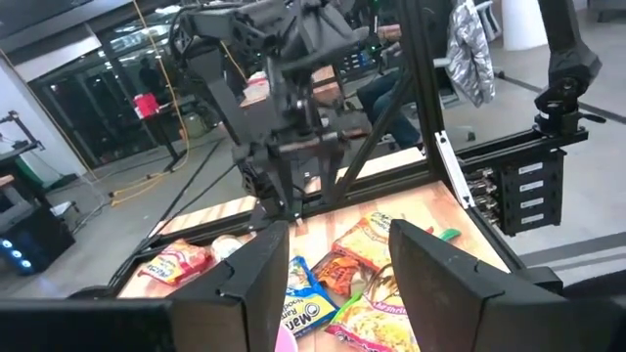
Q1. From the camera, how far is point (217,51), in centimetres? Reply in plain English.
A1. In this image, the depth of point (217,51) is roughly 59.0 cm.

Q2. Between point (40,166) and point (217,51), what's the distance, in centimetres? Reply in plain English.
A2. The distance of point (40,166) from point (217,51) is about 492.1 cm.

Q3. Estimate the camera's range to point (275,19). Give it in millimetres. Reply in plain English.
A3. Along the camera's viewing axis, point (275,19) is 394 mm out.

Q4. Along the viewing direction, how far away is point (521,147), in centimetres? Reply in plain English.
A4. Point (521,147) sits 62.4 cm from the camera.

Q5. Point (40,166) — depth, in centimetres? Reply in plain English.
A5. In camera coordinates, point (40,166) has a depth of 411.9 cm.

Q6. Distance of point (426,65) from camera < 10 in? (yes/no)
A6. no

